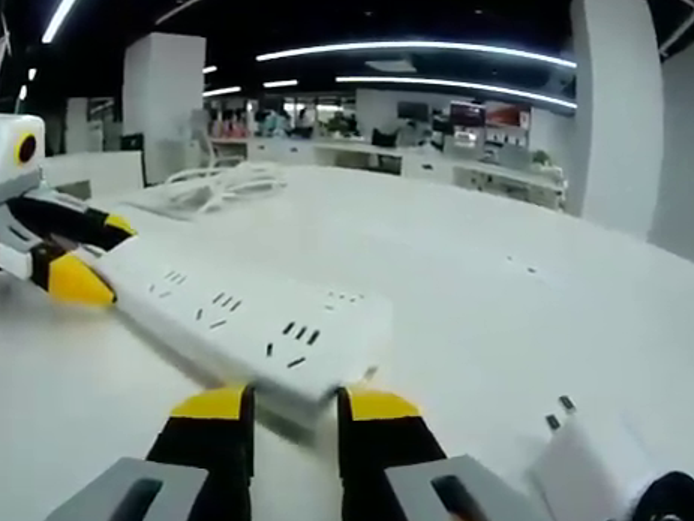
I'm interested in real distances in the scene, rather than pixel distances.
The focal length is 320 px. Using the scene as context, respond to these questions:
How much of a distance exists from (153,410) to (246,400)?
0.06 metres

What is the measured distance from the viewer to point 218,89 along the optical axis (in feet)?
14.52

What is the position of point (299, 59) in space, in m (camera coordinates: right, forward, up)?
(-0.654, 4.306, 3.233)

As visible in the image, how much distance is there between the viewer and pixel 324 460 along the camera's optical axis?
0.10 m

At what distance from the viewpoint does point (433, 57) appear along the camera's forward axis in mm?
4112

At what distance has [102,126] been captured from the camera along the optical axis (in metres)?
3.60

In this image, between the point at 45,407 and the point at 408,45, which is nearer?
the point at 45,407

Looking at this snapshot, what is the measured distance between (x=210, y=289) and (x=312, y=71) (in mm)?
5296

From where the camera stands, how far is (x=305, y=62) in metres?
4.34

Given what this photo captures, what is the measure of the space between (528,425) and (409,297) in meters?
0.13

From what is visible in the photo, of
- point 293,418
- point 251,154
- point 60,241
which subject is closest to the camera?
point 293,418

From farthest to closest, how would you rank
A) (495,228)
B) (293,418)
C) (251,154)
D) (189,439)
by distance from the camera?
(251,154)
(495,228)
(293,418)
(189,439)

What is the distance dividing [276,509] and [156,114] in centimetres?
471.3

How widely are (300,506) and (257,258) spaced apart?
0.733 ft

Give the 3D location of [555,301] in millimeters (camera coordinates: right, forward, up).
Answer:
(191, 241, -38)

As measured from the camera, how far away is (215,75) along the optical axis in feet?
14.21

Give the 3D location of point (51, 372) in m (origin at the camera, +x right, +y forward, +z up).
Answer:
(-0.155, 0.107, -0.064)

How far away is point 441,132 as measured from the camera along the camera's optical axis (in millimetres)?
4457

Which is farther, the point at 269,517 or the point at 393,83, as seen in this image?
the point at 393,83

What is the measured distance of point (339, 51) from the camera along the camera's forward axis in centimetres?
417.8

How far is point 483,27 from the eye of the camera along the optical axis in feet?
10.04

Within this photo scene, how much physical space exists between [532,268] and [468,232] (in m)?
0.12

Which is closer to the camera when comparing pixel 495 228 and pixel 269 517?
pixel 269 517
